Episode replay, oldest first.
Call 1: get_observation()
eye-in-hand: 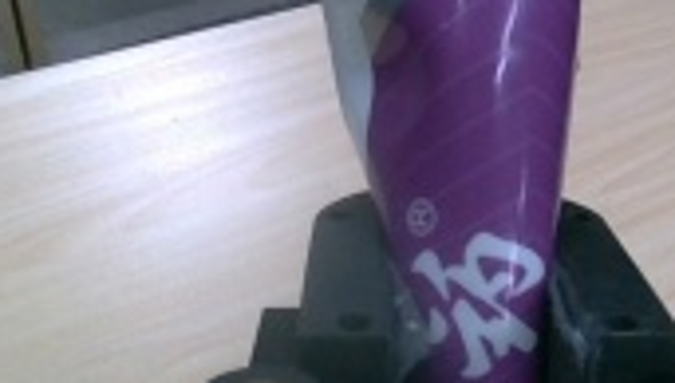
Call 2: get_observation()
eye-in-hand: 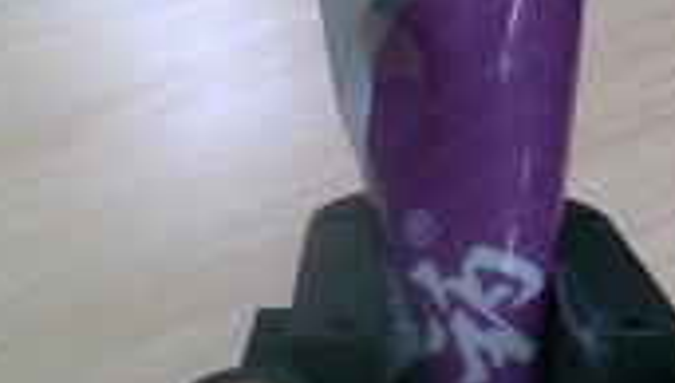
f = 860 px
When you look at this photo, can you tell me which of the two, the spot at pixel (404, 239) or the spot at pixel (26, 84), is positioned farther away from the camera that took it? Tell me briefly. the spot at pixel (26, 84)
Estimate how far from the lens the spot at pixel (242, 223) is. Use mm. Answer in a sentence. The depth is 263 mm.
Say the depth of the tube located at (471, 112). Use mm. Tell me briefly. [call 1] 85 mm from the camera.
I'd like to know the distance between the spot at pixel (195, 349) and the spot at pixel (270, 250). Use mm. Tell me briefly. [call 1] About 48 mm.
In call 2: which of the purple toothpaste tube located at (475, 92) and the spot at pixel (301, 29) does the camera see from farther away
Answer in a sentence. That's the spot at pixel (301, 29).
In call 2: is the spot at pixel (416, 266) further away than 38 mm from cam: yes
